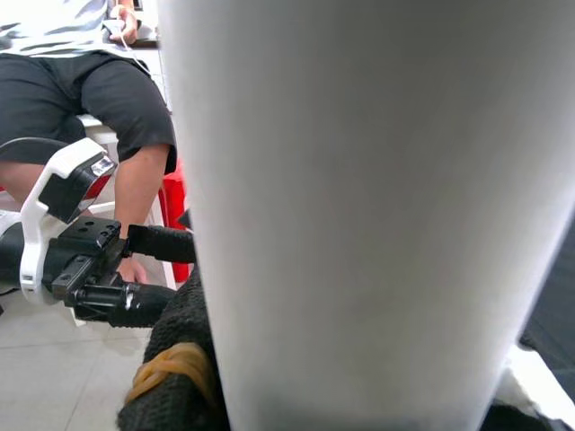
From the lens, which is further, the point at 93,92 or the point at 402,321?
the point at 93,92

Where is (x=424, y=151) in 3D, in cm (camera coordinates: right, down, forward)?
(1.5, -0.7, 4.1)

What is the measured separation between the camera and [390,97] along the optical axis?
40mm

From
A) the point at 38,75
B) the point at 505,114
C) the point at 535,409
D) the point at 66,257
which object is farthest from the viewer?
the point at 38,75

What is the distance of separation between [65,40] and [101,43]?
81 millimetres

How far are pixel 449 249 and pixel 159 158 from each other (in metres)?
0.976

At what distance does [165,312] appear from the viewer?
7.6cm

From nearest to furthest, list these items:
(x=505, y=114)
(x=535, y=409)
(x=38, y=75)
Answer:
(x=505, y=114) → (x=535, y=409) → (x=38, y=75)

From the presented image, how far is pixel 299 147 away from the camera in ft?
0.142

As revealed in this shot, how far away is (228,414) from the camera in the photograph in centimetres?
6.8

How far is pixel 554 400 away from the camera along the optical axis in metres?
0.062

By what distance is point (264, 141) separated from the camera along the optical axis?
0.044 meters

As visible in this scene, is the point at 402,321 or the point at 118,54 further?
the point at 118,54

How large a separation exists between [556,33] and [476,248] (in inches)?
0.97

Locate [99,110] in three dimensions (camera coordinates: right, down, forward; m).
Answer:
(-0.480, -0.249, 0.896)

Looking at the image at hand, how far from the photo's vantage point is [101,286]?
0.227m

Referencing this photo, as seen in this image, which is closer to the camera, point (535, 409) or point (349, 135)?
point (349, 135)

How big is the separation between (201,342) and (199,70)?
5.0 cm

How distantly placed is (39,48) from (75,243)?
896 millimetres

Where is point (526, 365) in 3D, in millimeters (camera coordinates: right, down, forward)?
(42, 28, 65)

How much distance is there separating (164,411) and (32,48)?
1098mm

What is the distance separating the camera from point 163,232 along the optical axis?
0.966 ft

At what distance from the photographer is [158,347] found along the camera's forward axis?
6.9 cm
